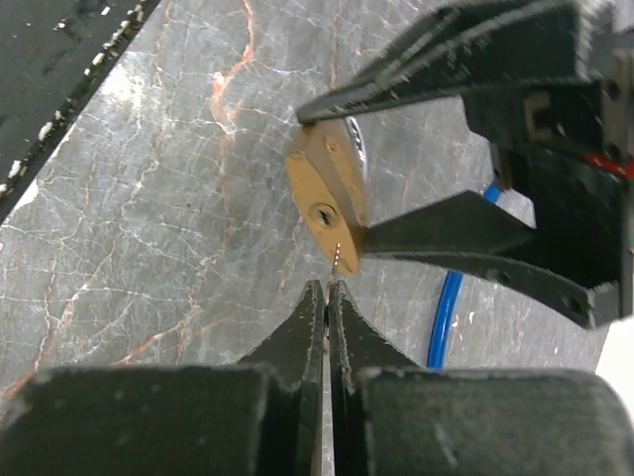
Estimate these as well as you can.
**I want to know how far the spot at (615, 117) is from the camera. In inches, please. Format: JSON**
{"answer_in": 5.0}

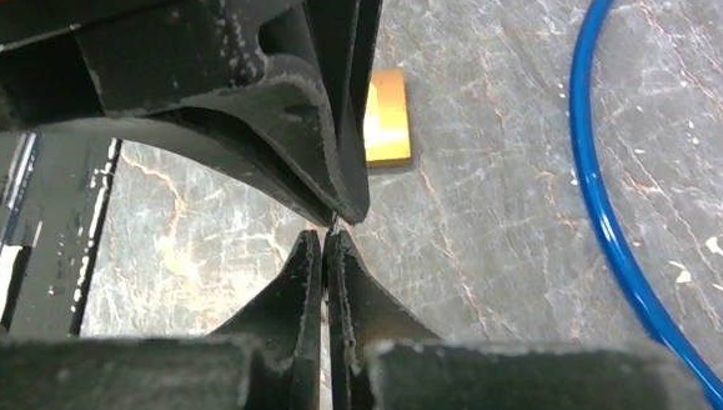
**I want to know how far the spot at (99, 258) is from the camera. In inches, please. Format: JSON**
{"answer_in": 12.7}

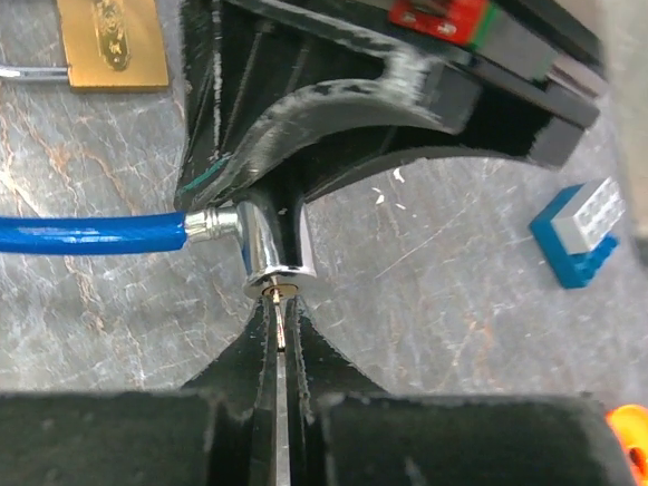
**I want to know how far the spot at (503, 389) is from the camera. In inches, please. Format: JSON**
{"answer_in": 14.4}

